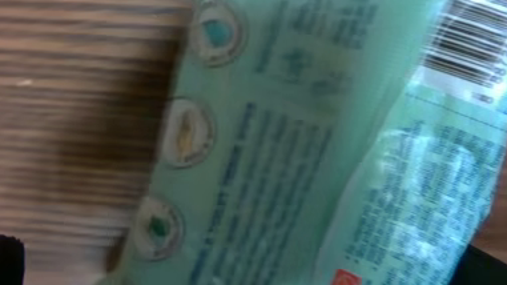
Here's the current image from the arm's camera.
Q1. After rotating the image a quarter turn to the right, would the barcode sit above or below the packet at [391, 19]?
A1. below

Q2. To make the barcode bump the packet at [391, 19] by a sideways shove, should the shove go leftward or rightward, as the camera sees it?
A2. leftward

